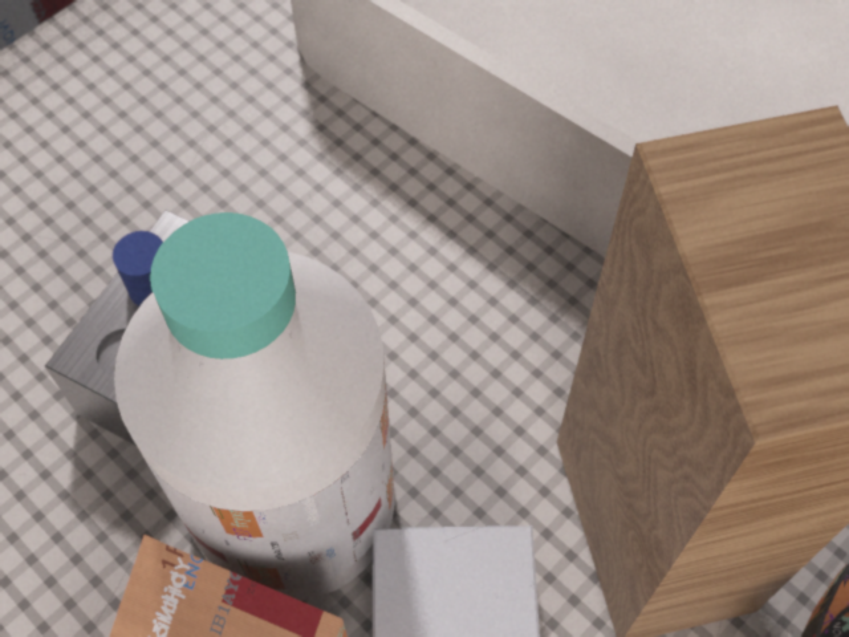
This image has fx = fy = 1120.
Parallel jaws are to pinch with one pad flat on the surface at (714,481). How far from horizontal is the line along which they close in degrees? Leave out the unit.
0
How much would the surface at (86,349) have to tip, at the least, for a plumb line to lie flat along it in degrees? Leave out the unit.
90
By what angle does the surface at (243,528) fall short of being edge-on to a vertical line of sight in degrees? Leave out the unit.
0
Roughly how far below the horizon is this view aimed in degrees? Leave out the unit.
61
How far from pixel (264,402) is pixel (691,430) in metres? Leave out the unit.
0.095
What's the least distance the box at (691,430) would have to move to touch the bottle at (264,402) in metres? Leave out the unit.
0.057
